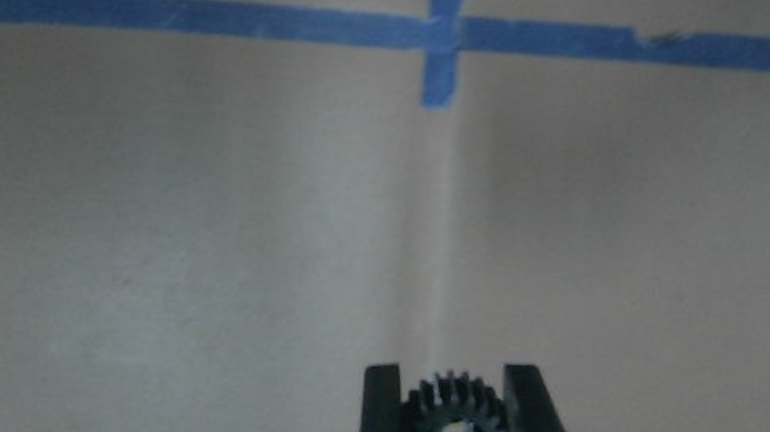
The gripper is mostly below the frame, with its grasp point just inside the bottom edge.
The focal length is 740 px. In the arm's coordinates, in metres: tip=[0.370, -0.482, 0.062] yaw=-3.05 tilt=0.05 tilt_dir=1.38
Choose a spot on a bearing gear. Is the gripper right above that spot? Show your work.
Bearing gear: at (454, 415)
Spot straight below the gripper: (438, 295)
Offset right in the picture ≈ -0.001 m
Offset up in the picture ≈ 0.014 m (measured parallel to the ground, though from here the point appears below the landing spot)
Picture right, in the arm's axes = (cos(yaw), sin(yaw)) = (cos(-3.05), sin(-3.05)) = (-0.996, -0.091)
Picture up, in the arm's axes = (-sin(yaw), cos(yaw)) = (0.091, -0.996)
Move = offset right × picture right + offset up × picture up = -0.001 × (-0.996, -0.091) + 0.014 × (0.091, -0.996) = (0.002, -0.014) m
Target = tip + move = (0.370, -0.482) + (0.002, -0.014) = (0.372, -0.496) m
Distance to move = √(0.002² + (-0.014)²) = 0.014 m
Lined up (within 0.02 m)? 0.014 < 0.02, so yes
